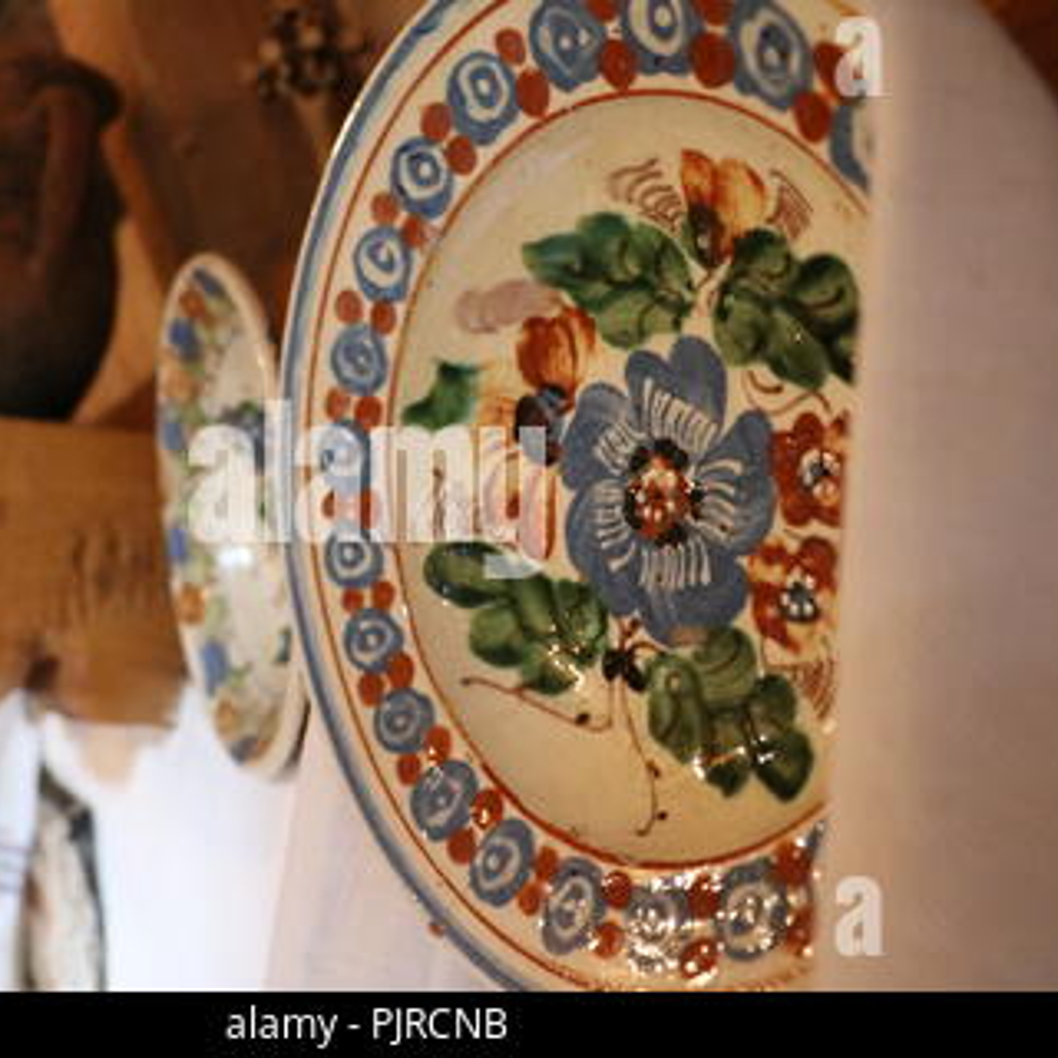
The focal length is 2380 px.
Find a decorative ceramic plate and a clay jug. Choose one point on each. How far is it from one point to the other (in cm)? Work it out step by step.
Decorative ceramic plate: at (216, 553), depth ≈ 131.5 cm
Clay jug: at (4, 233), depth ≈ 128.0 cm
Offset across the image ≈ 20.5 cm
Depth offset = 131.5 - 128.0 = 3.5 cm
Total distance = sqrt(offset across the image^2 + depth offset^2) = sqrt(20.5^2 + 3.5^2) = 20.8 cm
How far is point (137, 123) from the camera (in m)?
1.367
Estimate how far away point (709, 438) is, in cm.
98.9
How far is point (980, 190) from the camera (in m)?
0.831
